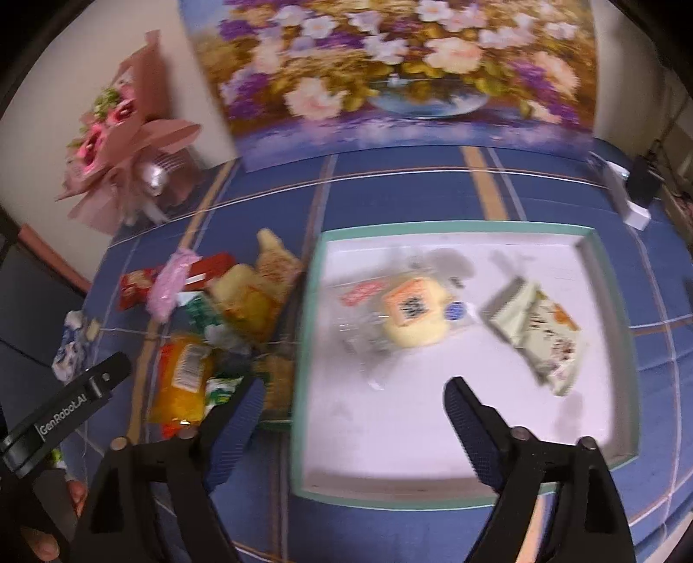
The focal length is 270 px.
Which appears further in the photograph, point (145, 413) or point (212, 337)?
point (145, 413)

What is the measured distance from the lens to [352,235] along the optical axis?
0.249m

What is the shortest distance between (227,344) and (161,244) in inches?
12.49

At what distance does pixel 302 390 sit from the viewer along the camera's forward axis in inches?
7.55

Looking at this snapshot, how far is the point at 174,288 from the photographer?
28.5 cm

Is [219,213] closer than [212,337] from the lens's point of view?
No

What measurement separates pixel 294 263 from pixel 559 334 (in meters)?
0.247

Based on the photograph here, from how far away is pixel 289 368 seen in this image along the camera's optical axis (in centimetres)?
19.4

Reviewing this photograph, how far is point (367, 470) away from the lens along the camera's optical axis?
0.176 m

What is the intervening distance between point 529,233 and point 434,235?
100mm

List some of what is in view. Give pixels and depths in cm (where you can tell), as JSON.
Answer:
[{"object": "pale green packet", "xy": [542, 334], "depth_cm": 17.0}, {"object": "yellow cake", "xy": [414, 316], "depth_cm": 17.8}, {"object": "white tray", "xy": [615, 455]}]

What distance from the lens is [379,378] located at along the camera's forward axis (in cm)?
20.6

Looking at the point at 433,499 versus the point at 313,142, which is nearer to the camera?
the point at 433,499

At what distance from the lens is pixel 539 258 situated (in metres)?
0.217

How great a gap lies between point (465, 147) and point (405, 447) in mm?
386

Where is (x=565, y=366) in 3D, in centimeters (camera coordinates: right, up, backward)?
(16.7, -4.9, -15.4)

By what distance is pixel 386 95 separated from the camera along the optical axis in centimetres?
27.5

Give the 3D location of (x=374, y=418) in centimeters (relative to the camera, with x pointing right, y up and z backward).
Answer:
(1.9, -8.8, -19.3)
